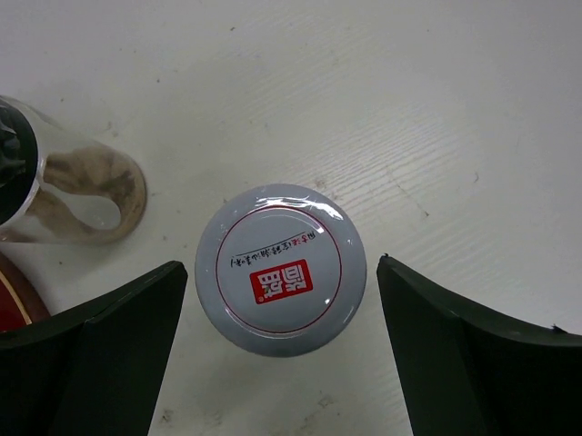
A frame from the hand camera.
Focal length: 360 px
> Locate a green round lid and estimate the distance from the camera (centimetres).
Not in the image.
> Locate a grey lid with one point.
column 281, row 295
